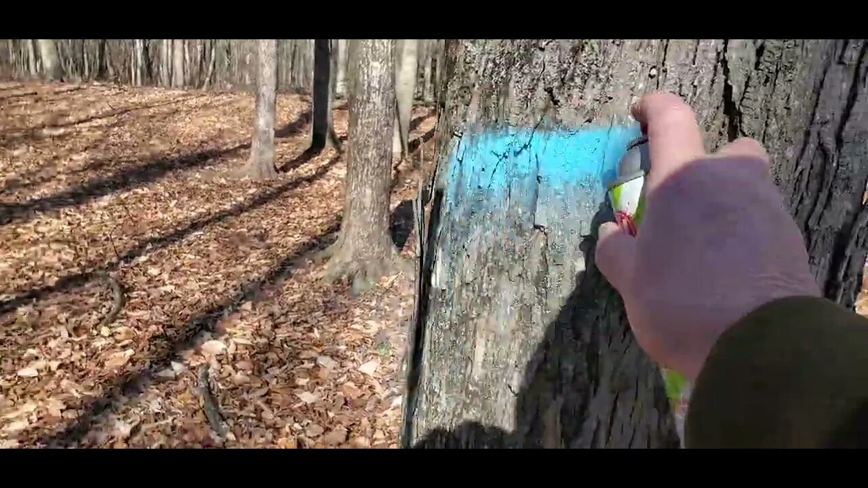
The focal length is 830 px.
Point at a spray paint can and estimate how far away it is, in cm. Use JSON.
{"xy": [629, 219], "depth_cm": 49.2}
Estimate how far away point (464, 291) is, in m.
0.556
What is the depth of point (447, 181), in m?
0.544
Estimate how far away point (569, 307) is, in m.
0.541
